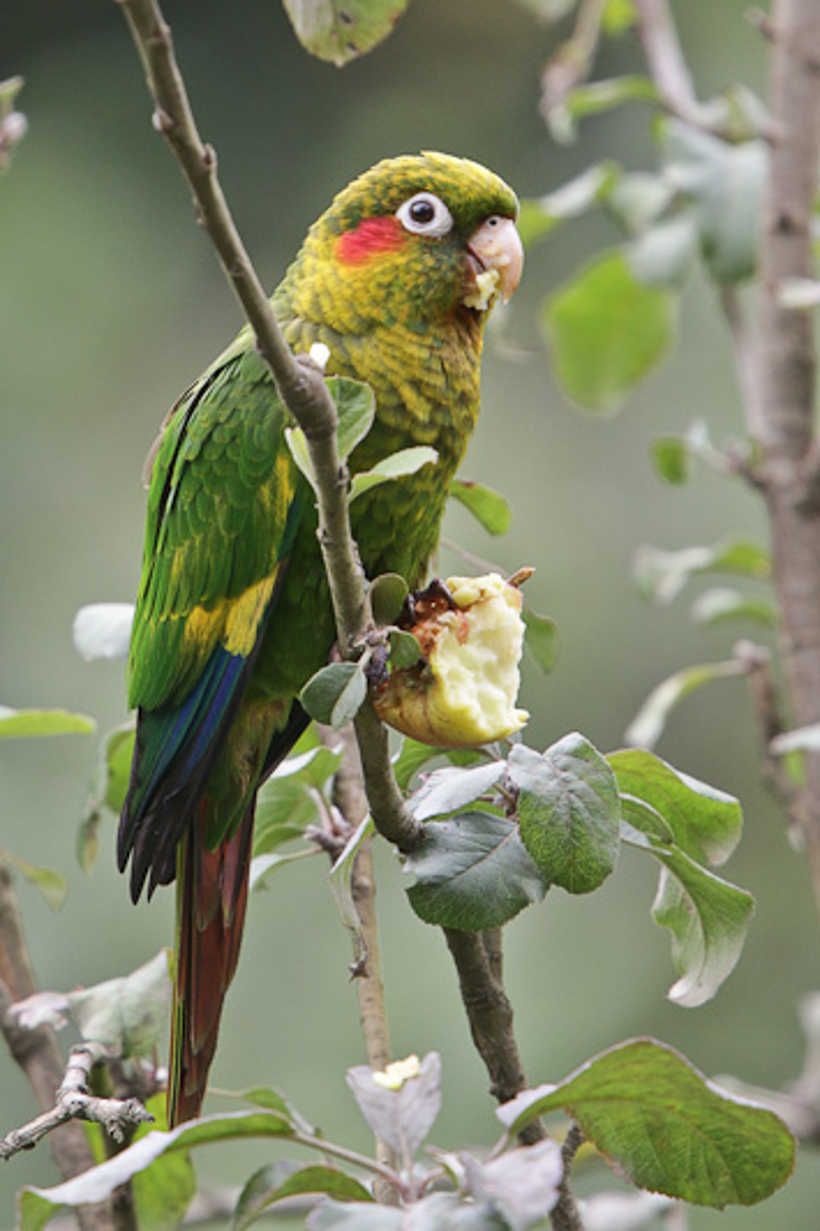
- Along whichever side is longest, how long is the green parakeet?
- I'd guess 27.3 cm.
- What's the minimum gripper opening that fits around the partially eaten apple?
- About 4.2 cm across.
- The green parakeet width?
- Something like 7.6 cm.
